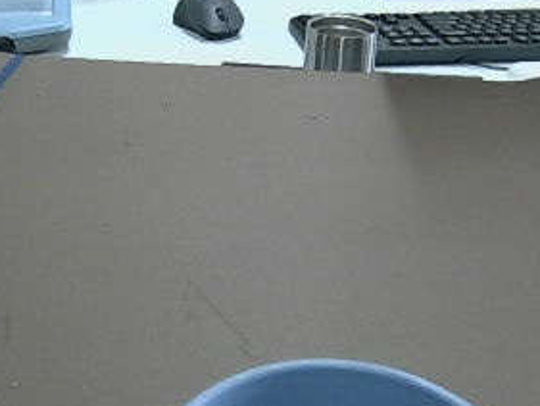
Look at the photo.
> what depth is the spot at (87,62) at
Close to 66.7 cm.
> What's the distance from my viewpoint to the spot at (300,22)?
Around 106.4 cm.
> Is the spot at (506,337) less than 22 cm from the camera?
No.
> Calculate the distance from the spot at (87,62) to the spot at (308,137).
Approximately 19.9 cm.
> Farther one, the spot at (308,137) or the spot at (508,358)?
The spot at (308,137), it's more distant.
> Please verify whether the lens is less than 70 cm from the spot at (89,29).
No.
